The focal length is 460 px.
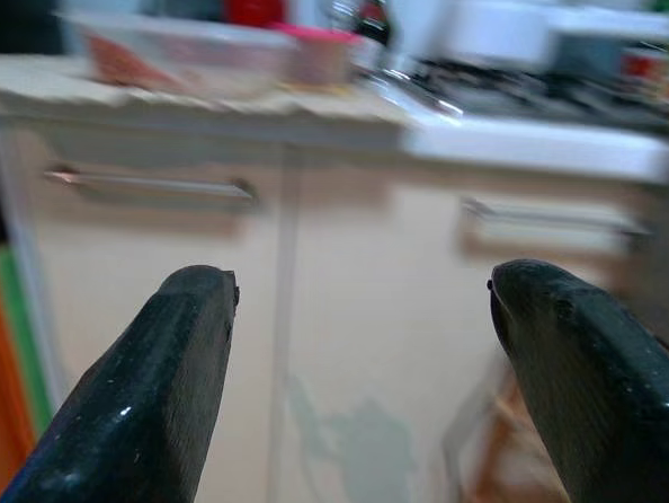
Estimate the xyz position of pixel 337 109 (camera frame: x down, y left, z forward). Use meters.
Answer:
(-0.129, -0.002, 0.416)

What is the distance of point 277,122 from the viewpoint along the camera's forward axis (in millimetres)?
431

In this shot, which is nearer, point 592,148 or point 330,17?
point 592,148

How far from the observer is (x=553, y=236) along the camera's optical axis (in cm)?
50.6

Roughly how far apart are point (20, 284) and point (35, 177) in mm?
146

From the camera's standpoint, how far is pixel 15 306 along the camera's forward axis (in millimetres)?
545

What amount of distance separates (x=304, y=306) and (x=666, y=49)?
0.772 m

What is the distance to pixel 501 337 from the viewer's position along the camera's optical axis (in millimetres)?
101

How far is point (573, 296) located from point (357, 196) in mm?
421

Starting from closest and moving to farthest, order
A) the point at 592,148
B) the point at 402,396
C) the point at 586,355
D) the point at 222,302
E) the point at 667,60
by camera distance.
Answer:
the point at 586,355 → the point at 222,302 → the point at 592,148 → the point at 402,396 → the point at 667,60

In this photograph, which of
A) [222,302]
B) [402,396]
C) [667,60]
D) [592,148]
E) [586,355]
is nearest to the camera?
[586,355]

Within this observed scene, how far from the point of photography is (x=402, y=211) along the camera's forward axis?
49.8 centimetres

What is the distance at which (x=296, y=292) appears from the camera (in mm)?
544

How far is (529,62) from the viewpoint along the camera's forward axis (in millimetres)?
779

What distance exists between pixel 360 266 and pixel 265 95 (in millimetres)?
214

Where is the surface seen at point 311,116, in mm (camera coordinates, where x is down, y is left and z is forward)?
(-126, 22, 424)

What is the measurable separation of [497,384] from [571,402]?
576 mm

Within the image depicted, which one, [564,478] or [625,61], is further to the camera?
[625,61]

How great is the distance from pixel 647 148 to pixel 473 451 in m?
0.455

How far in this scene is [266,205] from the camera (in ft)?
1.624

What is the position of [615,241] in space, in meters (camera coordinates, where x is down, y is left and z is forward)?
(-0.011, -0.311, 0.508)

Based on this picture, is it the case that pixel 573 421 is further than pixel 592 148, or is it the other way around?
pixel 592 148

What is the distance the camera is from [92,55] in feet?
1.365
